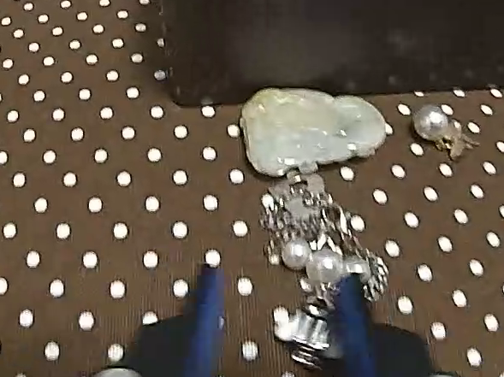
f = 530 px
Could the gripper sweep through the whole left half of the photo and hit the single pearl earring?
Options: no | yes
no
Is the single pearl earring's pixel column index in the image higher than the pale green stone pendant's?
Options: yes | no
yes
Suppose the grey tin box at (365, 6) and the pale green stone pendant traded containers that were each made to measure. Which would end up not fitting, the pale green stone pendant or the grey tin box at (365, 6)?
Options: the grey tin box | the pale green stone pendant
the grey tin box
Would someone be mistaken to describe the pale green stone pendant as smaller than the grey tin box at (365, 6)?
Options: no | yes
no
